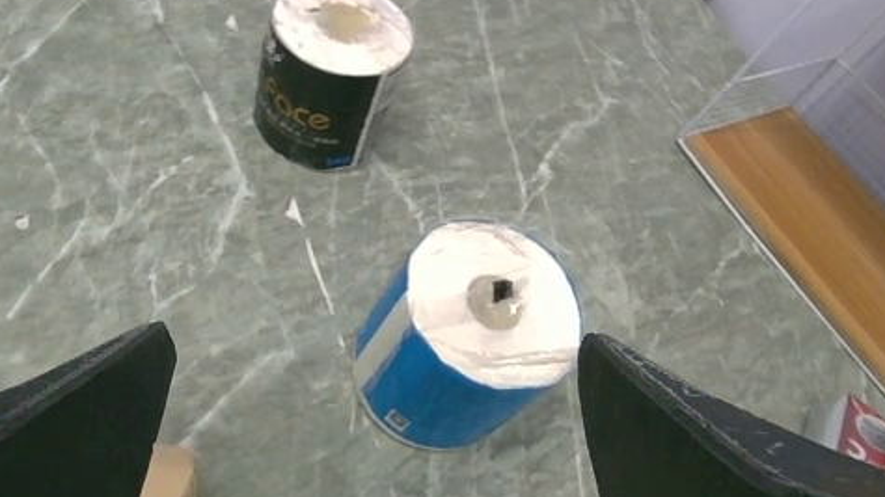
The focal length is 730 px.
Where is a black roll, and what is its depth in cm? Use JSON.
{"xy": [332, 69], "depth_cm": 47.3}
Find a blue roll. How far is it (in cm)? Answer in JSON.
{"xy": [468, 339], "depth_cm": 38.9}
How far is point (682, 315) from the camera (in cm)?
59.4
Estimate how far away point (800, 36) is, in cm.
83.1
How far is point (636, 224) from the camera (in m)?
0.635
